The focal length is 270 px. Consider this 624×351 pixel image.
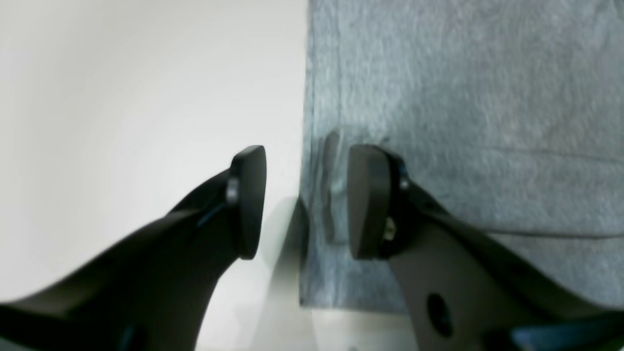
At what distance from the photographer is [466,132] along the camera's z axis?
0.19 metres

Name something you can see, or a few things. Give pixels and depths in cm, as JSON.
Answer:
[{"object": "table", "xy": [122, 108], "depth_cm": 16.7}]

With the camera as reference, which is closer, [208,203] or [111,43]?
[208,203]

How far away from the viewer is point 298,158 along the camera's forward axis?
17.6cm

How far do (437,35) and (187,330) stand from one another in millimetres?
235

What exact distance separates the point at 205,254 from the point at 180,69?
0.15 meters

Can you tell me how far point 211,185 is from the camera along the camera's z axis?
0.292 feet

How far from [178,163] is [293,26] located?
126mm

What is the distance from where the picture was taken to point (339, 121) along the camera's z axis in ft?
0.60

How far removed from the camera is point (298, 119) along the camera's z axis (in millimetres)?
181

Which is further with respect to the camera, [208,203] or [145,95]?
[145,95]

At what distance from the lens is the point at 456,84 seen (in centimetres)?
19.6

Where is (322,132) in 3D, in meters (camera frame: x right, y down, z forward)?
(0.004, -0.031, 0.181)

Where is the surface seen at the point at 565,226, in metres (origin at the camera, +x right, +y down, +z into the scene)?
(0.170, 0.033, 0.180)

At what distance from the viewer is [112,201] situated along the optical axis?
15.7 centimetres

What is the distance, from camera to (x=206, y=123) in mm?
172

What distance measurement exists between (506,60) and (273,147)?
19.2cm
